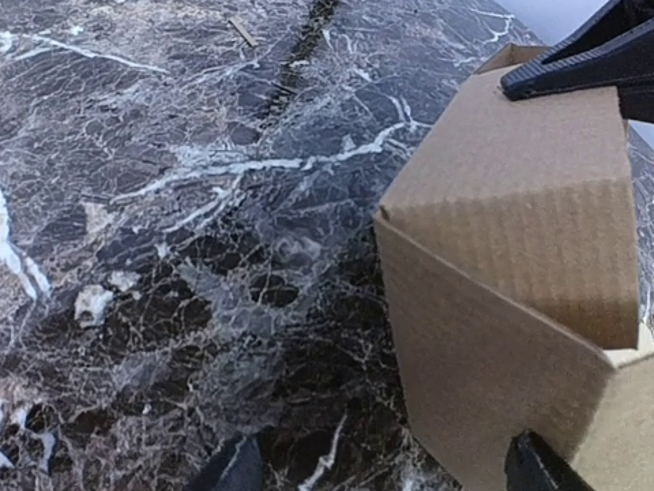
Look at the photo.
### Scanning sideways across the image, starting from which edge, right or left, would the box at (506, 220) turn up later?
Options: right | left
left

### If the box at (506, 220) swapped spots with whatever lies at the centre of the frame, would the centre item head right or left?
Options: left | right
right

